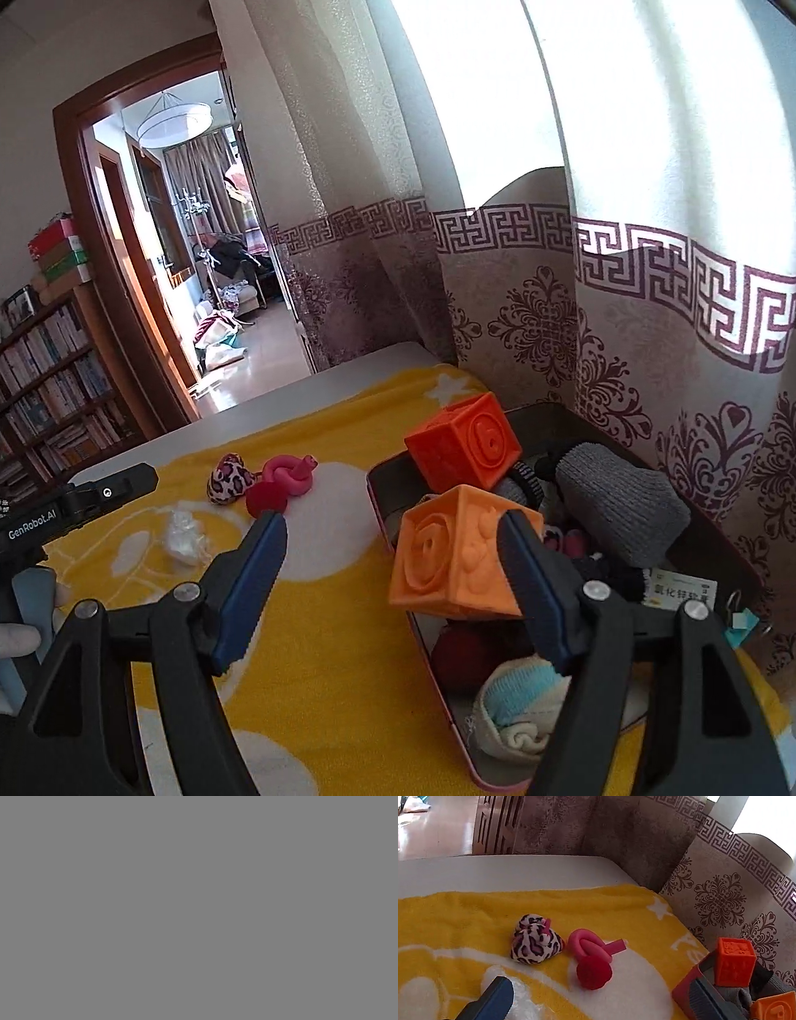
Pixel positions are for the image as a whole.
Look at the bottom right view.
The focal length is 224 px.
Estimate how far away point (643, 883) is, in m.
0.521
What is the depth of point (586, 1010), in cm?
22.8
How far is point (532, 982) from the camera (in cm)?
23.3
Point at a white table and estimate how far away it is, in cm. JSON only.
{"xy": [450, 873], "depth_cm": 32.8}
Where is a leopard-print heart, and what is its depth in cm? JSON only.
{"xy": [535, 939], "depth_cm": 23.6}
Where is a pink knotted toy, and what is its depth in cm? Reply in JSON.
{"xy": [593, 956], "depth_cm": 24.8}
